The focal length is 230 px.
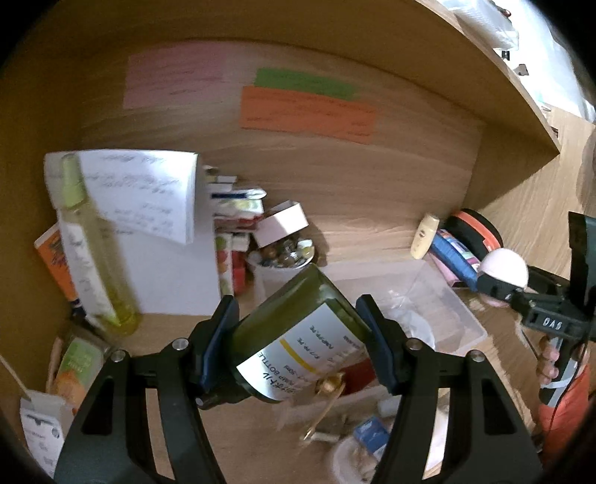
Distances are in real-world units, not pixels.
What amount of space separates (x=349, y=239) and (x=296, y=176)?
0.168 metres

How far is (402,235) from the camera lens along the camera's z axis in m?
0.468

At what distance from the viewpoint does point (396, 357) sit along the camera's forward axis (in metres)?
0.068

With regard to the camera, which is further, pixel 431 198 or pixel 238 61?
pixel 431 198

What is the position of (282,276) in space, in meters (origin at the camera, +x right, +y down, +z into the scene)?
(-0.018, 0.041, 0.261)

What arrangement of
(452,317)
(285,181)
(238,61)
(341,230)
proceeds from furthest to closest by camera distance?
(341,230) > (285,181) > (452,317) > (238,61)

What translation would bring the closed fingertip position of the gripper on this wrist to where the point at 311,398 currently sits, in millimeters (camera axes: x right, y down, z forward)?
(14, 126, 64)

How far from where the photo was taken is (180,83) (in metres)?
0.223

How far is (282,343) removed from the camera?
77mm

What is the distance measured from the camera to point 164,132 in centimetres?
25.2

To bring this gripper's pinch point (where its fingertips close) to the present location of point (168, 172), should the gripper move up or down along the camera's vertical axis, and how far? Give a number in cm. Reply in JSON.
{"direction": "up", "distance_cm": 8.2}

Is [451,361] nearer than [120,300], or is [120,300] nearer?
[451,361]

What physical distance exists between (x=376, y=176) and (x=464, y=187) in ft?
0.901

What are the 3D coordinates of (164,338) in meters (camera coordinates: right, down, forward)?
(-0.162, 0.119, 0.226)

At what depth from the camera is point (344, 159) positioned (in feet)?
1.133

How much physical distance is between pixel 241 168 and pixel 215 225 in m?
0.127

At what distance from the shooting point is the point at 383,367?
7.1 centimetres

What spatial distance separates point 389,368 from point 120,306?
0.278 m

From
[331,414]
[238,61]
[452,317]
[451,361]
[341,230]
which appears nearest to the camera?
[451,361]

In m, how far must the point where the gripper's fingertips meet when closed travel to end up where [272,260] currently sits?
0.176

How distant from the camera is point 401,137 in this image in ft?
1.130

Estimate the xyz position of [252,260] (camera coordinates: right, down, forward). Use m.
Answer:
(-0.060, 0.025, 0.296)

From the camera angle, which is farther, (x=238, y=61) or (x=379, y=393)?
(x=238, y=61)

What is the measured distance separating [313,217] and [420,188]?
9.23 inches

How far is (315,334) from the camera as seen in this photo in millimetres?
77

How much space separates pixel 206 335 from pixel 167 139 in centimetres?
29.1

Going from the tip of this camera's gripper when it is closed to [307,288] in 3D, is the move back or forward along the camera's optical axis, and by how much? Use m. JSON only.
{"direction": "back", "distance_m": 0.045}
